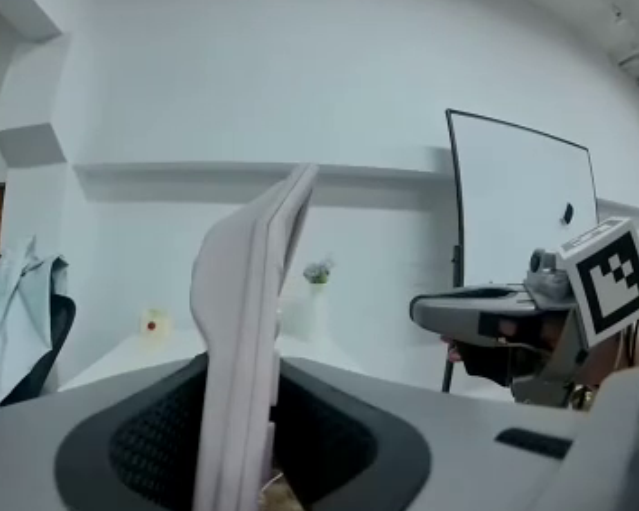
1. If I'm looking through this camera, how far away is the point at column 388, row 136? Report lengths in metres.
Approximately 1.177 metres.
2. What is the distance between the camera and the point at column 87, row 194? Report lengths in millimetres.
The depth is 951 millimetres.
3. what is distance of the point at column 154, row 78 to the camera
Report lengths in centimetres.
About 90.5 centimetres.
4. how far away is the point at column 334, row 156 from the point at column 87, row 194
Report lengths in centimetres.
~117.7 centimetres
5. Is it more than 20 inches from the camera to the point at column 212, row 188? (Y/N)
Y
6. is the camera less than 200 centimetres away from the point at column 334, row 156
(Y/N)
Y
